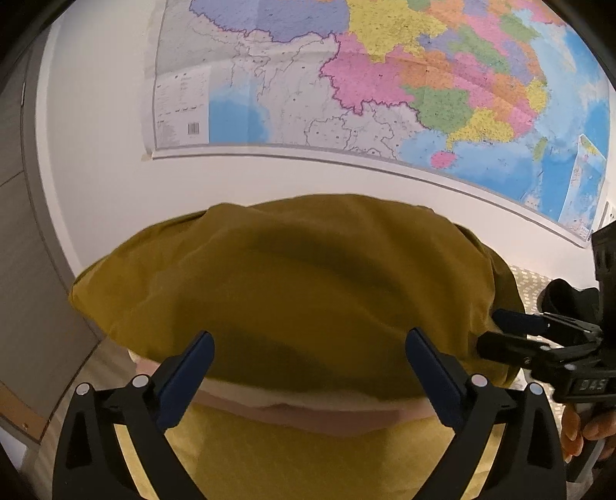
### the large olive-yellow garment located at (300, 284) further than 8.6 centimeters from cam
Yes

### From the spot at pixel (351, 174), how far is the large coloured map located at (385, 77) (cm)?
15.4 centimeters

